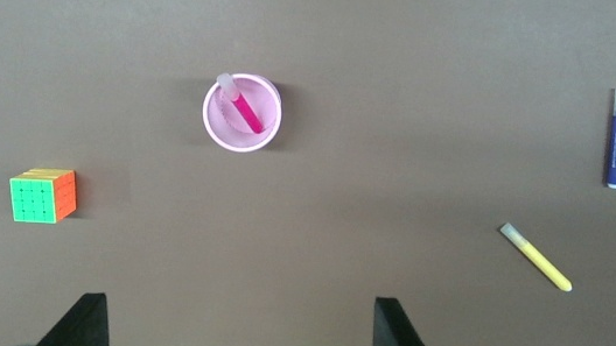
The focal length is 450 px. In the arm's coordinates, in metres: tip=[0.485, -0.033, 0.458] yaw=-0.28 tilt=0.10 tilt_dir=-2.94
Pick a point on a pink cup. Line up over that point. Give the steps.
Pink cup: at (228, 128)
Spot straight below the gripper: (292, 153)
Gap right in the picture: about -0.081 m
Gap up in the picture: about 0.039 m
Picture right, in the arm's axes = (cos(yaw), sin(yaw)) = (cos(-0.28), sin(-0.28)) = (0.961, -0.276)
Picture up, in the arm's axes = (-sin(yaw), cos(yaw)) = (0.276, 0.961)
Move = gap right * picture right + gap up * picture up = -0.081 * (0.961, -0.276) + 0.039 * (0.276, 0.961) = (-0.067, 0.060) m
New position = tip + move = (0.485, -0.033) + (-0.067, 0.060) = (0.418, 0.027) m
Length of the move = sqrt((-0.067)^2 + 0.060^2) = 0.090 m
Already lined up (within 0.02 m)? 0.090 >= 0.02, so no
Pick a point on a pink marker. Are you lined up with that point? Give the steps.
Pink marker: at (225, 79)
Spot straight below the gripper: (292, 153)
Gap right in the picture: about -0.067 m
Gap up in the picture: about 0.099 m
Picture right, in the arm's axes = (cos(yaw), sin(yaw)) = (cos(-0.28), sin(-0.28)) = (0.961, -0.276)
Picture up, in the arm's axes = (-sin(yaw), cos(yaw)) = (0.276, 0.961)
Move = gap right * picture right + gap up * picture up = -0.067 * (0.961, -0.276) + 0.099 * (0.276, 0.961) = (-0.037, 0.114) m
New position = tip + move = (0.485, -0.033) + (-0.037, 0.114) = (0.448, 0.081) m
Length of the move = sqrt((-0.037)^2 + 0.114^2) = 0.120 m
Lined up (within 0.02 m)? 0.120 >= 0.02, so no
